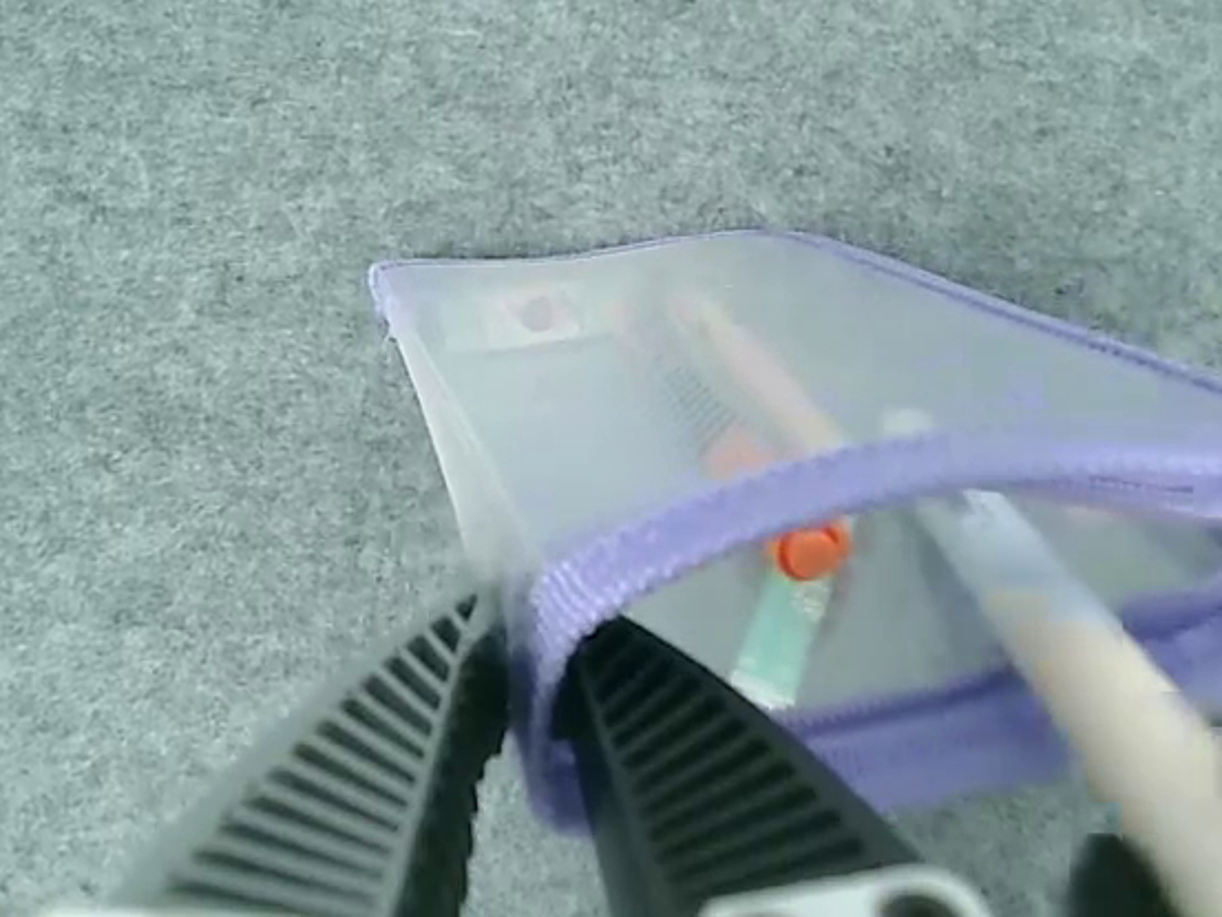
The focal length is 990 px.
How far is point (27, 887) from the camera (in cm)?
27.8
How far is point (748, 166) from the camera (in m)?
0.318
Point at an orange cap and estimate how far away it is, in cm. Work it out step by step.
Location: (805, 553)
Endpoints: (776, 564), (851, 539)
Size in the image = √((851 - 776)² + (564 - 539)²) = 79 px
Physical size ≈ 2.4 cm
Depth = focal length · physical size / size in the image = 990 · 2.4 / 79 = 30.1 cm
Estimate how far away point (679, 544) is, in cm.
11.0
